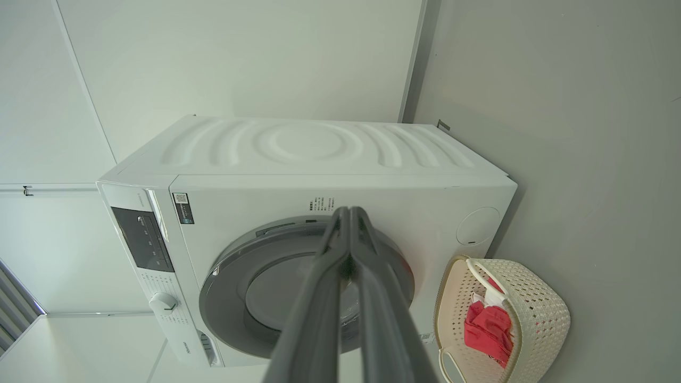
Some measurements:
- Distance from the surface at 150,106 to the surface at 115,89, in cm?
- 8.2 cm
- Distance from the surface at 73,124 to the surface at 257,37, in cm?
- 55.2 cm
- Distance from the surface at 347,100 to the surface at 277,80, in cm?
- 19.5 cm
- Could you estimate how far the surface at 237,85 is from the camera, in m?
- 0.674 m
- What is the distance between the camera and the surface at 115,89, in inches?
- 25.0 in
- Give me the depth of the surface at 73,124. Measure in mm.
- 666 mm
